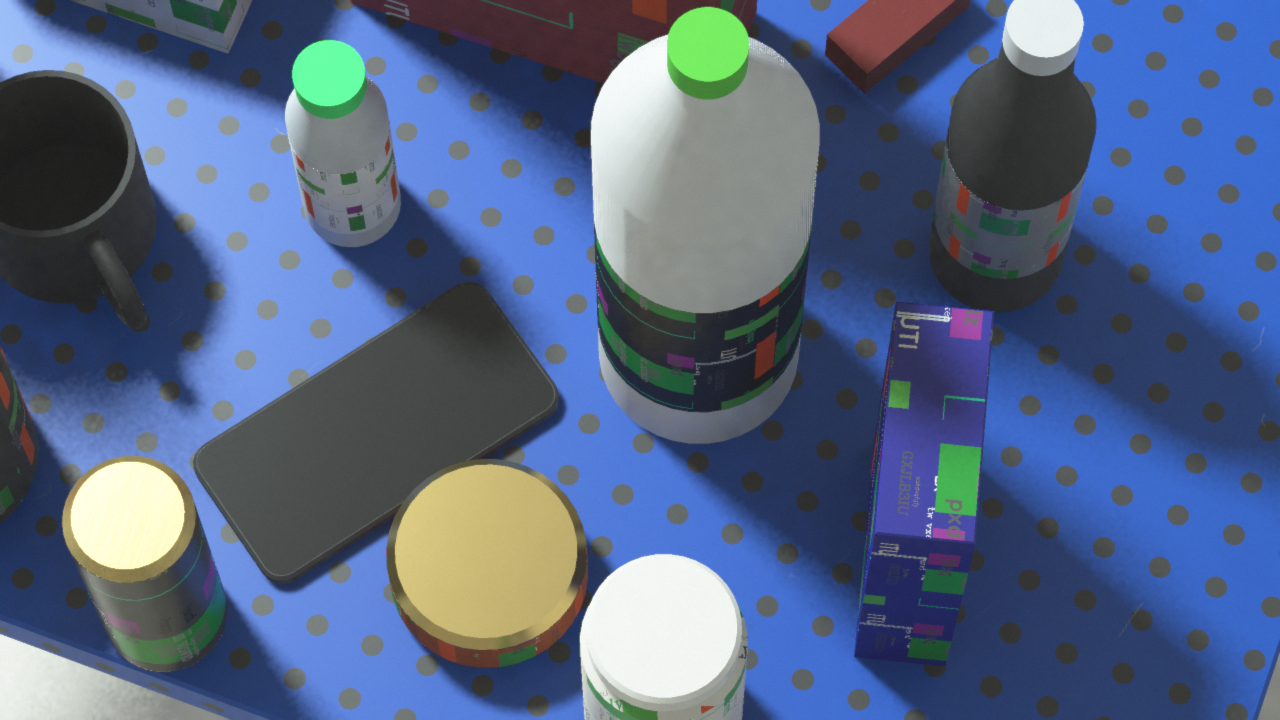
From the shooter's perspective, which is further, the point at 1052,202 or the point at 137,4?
the point at 137,4

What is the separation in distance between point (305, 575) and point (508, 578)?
9.6 centimetres

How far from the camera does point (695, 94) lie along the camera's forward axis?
1.432 metres

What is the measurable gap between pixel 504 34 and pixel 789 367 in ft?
0.681

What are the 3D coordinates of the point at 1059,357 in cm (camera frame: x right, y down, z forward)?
(18.4, -0.1, 171.4)

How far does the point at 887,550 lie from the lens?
152.6 cm

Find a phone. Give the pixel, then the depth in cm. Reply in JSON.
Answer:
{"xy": [374, 431], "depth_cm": 169.4}

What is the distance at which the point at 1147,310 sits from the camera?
1.722 metres

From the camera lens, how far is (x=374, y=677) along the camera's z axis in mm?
1663

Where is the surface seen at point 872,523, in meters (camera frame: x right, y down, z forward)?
(0.093, 0.066, 1.566)

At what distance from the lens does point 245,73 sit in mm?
1764

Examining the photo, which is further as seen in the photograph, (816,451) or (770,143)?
(816,451)

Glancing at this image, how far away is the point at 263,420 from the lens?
1.696 meters

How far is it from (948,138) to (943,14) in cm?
15.3

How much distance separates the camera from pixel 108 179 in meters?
1.742

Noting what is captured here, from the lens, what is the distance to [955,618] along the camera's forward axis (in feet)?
5.245

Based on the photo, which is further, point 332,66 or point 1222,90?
point 1222,90

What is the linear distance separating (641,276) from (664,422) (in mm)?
156
